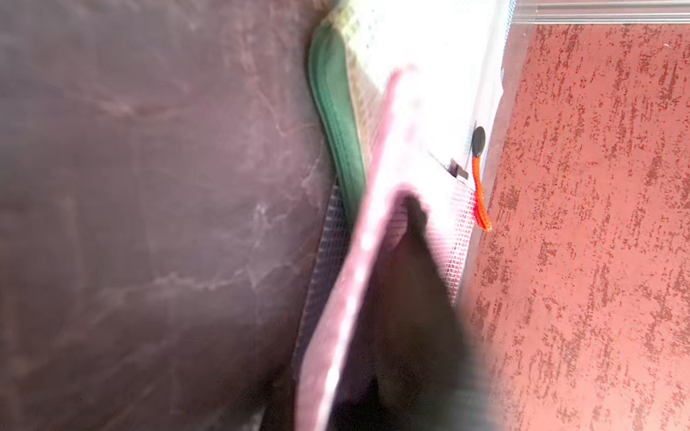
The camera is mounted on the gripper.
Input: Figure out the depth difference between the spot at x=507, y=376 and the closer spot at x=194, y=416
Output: 660 millimeters.
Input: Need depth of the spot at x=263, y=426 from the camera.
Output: 76 millimeters.
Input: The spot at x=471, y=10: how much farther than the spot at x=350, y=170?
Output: 73 millimeters.
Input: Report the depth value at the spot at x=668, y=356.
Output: 649 millimeters.
